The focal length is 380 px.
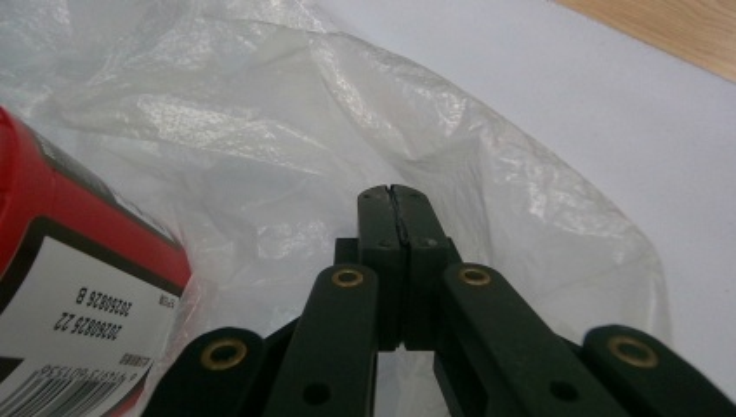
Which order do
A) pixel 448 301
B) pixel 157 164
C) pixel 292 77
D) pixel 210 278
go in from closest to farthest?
pixel 448 301 → pixel 210 278 → pixel 157 164 → pixel 292 77

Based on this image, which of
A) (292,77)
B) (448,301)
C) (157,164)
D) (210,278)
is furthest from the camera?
(292,77)

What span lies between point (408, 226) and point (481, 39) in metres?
0.12

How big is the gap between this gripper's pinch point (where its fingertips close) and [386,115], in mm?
48

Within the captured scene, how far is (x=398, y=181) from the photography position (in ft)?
0.41

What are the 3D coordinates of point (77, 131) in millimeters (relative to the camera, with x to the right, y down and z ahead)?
(-102, -28, 132)

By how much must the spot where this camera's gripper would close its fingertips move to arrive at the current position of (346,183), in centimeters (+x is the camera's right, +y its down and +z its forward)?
(-1.5, -1.7, 0.8)

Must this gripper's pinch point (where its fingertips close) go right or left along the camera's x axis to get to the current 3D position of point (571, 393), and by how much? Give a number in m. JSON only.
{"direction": "right", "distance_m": 0.018}

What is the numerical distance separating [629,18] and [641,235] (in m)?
0.13

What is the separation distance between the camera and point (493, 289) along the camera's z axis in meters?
0.07

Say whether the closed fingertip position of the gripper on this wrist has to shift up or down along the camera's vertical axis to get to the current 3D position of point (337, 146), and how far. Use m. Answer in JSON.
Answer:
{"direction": "up", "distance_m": 0.030}

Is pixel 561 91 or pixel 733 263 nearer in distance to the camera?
pixel 733 263

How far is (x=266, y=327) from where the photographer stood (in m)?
0.09

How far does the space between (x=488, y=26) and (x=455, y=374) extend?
0.15 m

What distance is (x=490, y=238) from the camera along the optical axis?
106 millimetres

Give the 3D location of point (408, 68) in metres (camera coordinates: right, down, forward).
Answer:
(0.017, -0.056, 0.150)

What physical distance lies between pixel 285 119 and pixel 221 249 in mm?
56

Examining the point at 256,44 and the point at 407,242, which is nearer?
the point at 407,242

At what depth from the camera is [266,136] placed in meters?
0.13

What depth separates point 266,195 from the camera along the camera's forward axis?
117 mm

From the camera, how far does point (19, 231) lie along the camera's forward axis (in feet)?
0.20

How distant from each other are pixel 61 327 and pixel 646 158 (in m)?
0.17

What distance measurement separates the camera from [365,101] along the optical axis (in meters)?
0.14

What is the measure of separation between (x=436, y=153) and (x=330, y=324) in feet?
0.26

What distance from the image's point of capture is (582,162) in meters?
0.13

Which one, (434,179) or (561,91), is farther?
(561,91)

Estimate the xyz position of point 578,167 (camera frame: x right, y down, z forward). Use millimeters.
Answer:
(73, -14, 128)
